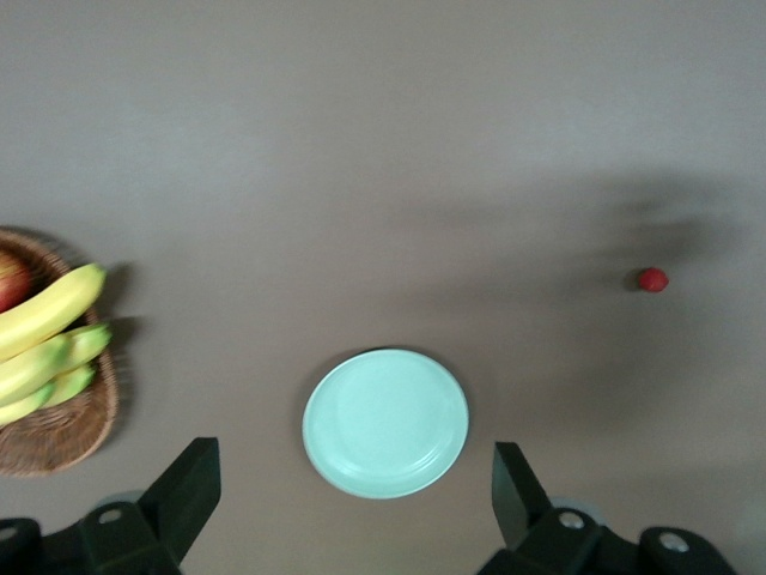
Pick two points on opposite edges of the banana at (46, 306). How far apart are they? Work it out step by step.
Real size ≈ 4.0 cm
Edge pixels: (38, 293), (61, 330)
Size in pixels = sqrt((61 - 38)^2 + (330 - 293)^2) = 44 px
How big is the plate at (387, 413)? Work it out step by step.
Real size ≈ 20.0 cm
Edge pixels: (303, 423), (467, 423)
Size in pixels = 467 - 303 = 164 px
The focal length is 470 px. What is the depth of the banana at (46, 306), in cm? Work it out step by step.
Distance from the camera = focal length * real size / size in pixels = 470 * 4.0 / 44 = 42.7 cm
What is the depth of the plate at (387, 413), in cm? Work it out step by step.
Distance from the camera = focal length * real size / size in pixels = 470 * 20.0 / 164 = 57.3 cm
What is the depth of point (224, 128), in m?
0.487
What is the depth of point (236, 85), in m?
0.478
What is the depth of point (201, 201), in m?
0.502
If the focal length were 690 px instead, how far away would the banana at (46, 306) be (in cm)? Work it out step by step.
Distance from the camera = focal length * real size / size in pixels = 690 * 4.0 / 44 = 62.7 cm
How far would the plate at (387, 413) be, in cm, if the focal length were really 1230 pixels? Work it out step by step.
Distance from the camera = focal length * real size / size in pixels = 1230 * 20.0 / 164 = 150.0 cm
